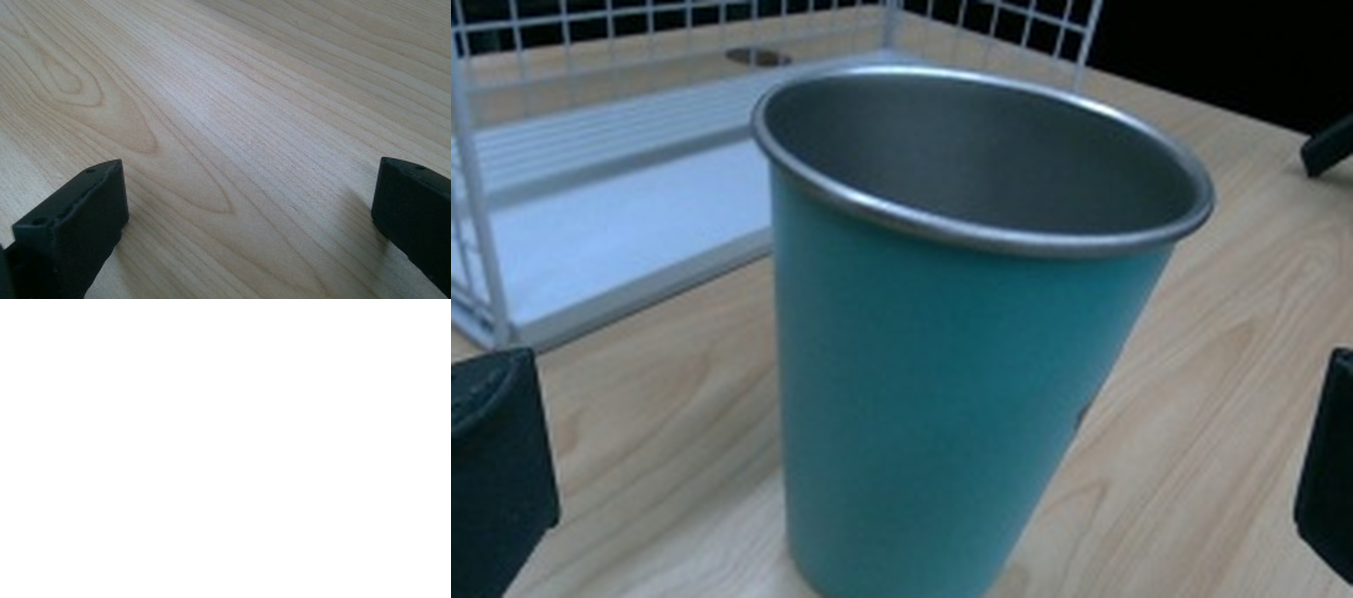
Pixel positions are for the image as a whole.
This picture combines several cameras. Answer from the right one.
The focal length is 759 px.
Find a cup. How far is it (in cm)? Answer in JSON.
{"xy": [971, 362], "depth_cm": 13.2}
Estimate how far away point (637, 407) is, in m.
0.238
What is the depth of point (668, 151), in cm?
35.6
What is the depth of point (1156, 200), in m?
0.149
